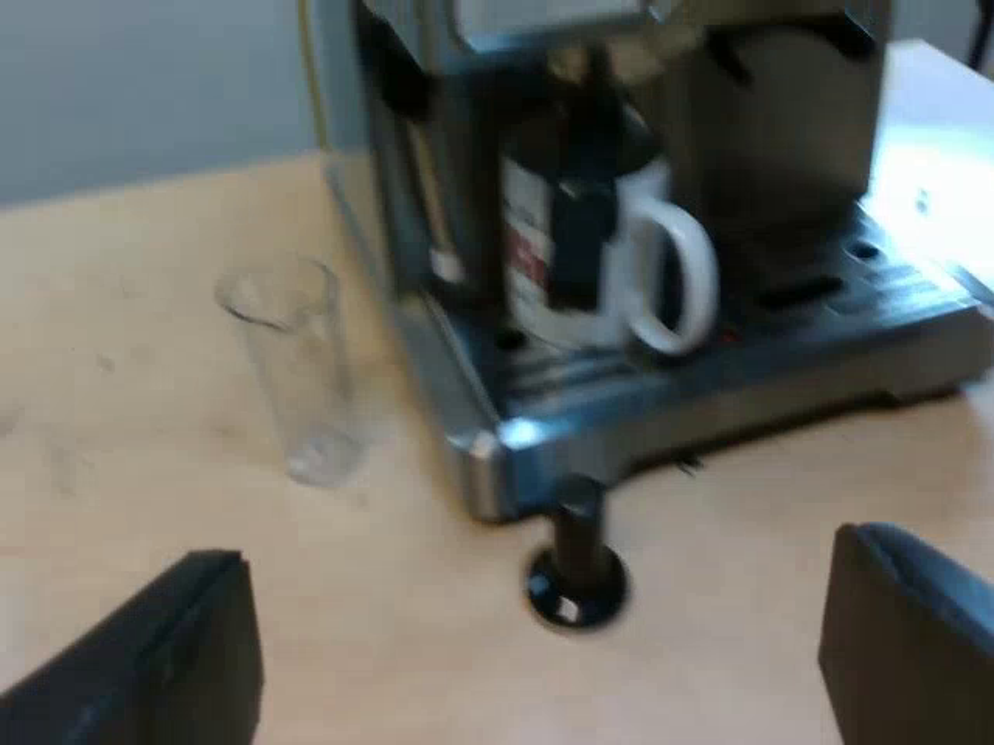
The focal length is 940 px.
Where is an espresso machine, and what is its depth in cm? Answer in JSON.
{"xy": [505, 399], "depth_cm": 46.3}
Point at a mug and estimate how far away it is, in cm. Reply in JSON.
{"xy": [626, 298], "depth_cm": 47.2}
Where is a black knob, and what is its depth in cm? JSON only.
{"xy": [578, 581], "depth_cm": 42.4}
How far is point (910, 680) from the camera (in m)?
0.099
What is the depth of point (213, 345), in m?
0.586
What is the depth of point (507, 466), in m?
0.449
